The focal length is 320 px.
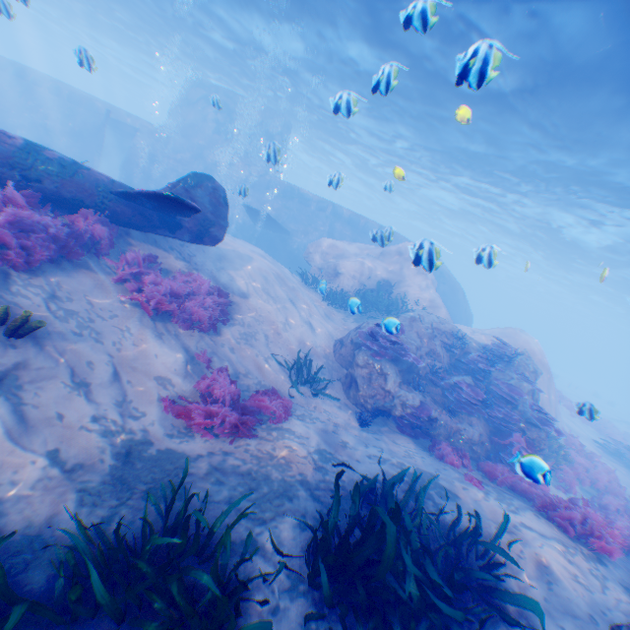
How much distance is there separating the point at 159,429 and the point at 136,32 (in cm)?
3727

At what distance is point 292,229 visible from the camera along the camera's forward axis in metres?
23.5

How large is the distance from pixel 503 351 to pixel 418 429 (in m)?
5.75

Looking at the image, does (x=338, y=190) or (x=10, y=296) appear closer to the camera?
(x=10, y=296)

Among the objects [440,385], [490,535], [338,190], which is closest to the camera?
[490,535]

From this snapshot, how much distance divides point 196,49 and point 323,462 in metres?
31.9

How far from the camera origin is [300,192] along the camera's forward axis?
24141 mm

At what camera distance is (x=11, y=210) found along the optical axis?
544cm

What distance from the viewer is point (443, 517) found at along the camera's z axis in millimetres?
5723

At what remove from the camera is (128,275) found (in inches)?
286

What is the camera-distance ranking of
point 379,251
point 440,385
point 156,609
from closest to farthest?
1. point 156,609
2. point 440,385
3. point 379,251

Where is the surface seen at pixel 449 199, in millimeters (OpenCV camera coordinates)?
(13903, -11968, 32594)

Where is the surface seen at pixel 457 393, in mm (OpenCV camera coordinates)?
(4576, 2517, 10133)

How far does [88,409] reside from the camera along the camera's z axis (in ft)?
16.1

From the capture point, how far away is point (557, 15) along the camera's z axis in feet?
30.1

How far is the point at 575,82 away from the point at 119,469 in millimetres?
17278

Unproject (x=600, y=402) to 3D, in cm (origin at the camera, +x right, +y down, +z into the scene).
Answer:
(3782, 1152, 4166)

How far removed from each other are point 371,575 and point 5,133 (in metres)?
9.86

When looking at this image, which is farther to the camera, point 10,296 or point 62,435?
point 10,296

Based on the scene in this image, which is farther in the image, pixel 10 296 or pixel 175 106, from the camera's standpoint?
pixel 175 106

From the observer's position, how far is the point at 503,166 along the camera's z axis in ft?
65.6

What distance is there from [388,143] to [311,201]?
800 centimetres

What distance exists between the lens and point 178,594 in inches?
98.5
